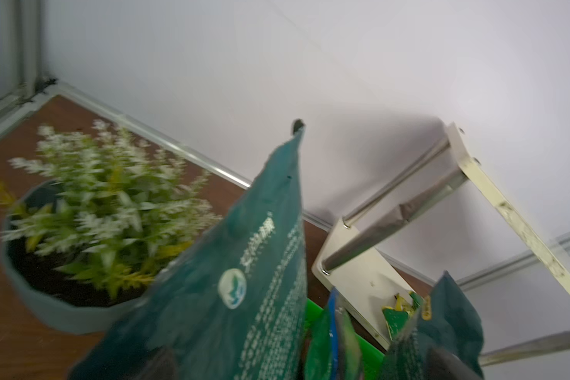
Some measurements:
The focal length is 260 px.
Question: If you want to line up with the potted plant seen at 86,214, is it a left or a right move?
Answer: left

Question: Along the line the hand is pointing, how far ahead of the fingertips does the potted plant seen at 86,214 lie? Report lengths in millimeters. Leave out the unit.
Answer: 98

